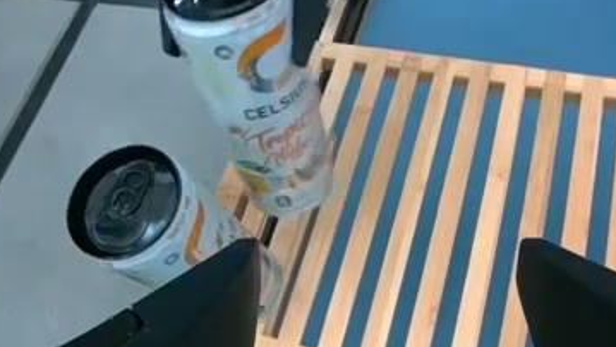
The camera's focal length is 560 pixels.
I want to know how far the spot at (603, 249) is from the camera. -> 359 mm
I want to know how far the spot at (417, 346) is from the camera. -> 338 mm
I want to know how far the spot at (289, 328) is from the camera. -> 362 mm
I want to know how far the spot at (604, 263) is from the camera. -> 338 mm
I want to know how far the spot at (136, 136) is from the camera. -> 1715 mm
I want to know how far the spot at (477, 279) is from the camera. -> 347 mm
